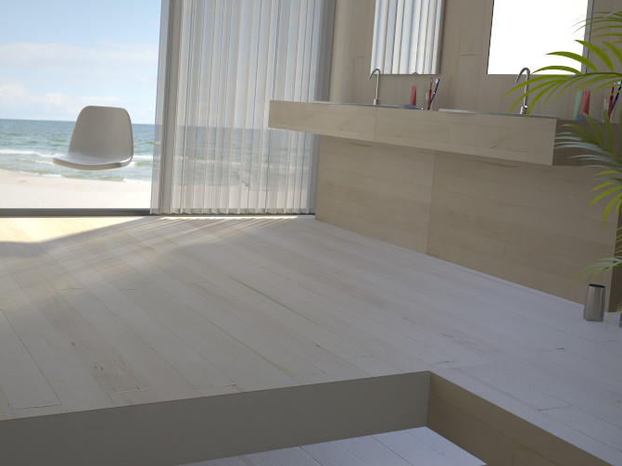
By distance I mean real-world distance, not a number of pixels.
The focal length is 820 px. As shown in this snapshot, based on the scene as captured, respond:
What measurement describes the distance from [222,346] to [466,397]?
2.46 ft

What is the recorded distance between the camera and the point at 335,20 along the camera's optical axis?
5.48m

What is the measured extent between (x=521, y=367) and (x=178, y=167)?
296 centimetres

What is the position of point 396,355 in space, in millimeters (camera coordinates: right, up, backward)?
(268, -383, -2627)

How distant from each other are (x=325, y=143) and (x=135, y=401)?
11.4 feet

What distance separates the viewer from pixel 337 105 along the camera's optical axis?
14.7ft

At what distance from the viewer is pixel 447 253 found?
4.32m

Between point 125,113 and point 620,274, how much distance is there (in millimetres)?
2705

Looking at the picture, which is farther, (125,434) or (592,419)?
(592,419)

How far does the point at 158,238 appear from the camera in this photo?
171 inches

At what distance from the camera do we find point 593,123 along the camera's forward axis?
2066 millimetres

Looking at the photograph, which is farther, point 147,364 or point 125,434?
point 147,364

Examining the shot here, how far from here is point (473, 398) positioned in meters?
2.34

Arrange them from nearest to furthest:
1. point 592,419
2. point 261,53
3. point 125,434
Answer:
point 125,434 < point 592,419 < point 261,53

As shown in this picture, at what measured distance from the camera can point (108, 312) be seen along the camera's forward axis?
2.85m

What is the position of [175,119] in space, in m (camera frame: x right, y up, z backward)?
(-0.83, 0.69, -4.95)

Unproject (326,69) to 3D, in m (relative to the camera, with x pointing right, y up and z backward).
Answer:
(0.11, 1.09, -5.42)

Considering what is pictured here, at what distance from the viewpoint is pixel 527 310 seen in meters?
3.36

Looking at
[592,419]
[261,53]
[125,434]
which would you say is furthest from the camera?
[261,53]

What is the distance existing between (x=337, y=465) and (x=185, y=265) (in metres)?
1.71

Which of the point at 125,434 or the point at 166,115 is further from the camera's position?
the point at 166,115

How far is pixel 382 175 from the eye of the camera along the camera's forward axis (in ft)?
15.8

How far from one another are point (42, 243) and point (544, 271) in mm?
2377
